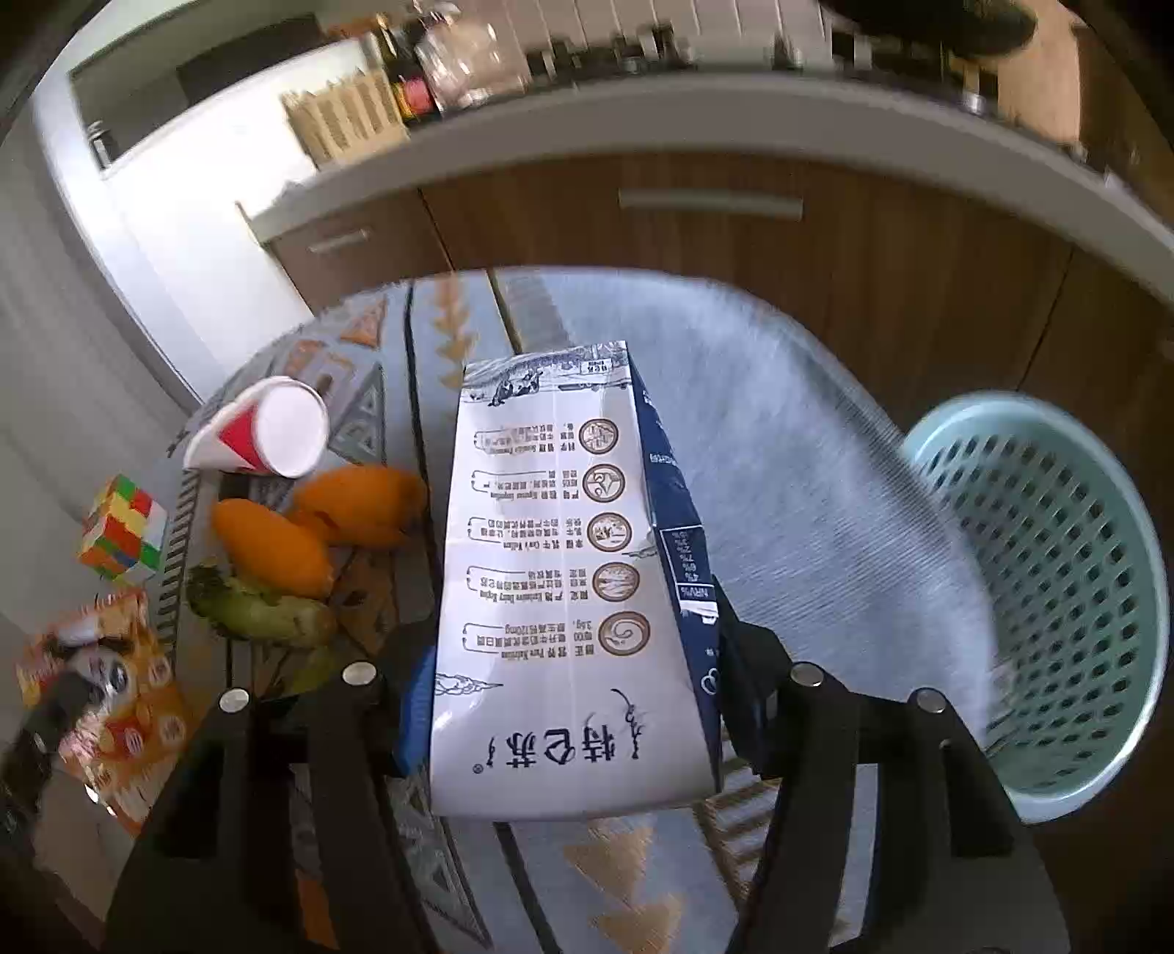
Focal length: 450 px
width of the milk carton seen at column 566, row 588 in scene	6.0cm.
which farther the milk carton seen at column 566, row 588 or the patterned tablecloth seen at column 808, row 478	The patterned tablecloth.
